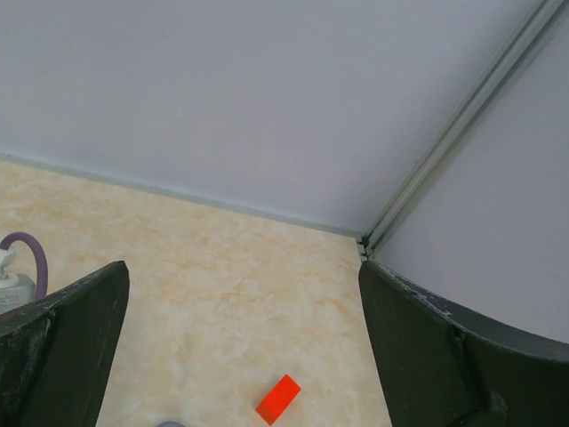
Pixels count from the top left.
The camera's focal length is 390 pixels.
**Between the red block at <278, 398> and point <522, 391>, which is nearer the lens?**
point <522, 391>

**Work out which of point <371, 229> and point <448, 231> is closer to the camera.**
point <448, 231>

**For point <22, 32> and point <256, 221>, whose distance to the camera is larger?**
point <256, 221>

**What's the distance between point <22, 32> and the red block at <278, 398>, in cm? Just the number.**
56.5

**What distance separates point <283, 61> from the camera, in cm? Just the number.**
53.6

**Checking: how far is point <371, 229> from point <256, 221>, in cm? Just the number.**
24.2

